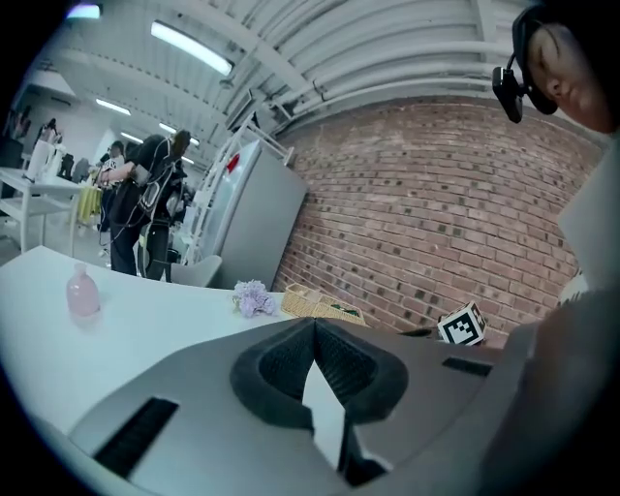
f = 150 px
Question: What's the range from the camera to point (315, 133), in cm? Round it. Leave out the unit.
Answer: 148

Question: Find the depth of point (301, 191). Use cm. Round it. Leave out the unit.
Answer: 116

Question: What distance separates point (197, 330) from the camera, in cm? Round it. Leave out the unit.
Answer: 26

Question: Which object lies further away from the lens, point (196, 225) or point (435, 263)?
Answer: point (196, 225)

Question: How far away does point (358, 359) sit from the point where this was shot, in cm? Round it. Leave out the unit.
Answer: 6

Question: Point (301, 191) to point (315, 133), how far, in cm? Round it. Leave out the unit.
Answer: 94

